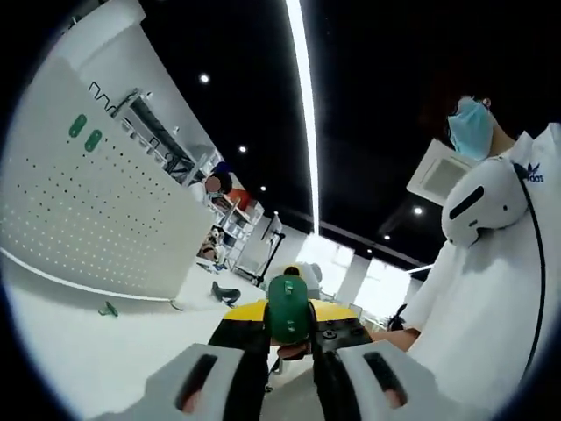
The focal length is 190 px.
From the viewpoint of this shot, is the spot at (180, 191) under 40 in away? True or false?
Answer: true
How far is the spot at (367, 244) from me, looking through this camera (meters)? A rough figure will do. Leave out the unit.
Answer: 4.99
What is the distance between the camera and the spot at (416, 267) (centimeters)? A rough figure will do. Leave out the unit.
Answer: 472
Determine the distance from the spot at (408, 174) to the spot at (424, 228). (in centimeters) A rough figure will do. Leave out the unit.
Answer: 170
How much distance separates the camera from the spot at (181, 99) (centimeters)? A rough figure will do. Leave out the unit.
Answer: 227
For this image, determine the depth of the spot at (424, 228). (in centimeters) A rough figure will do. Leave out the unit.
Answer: 321
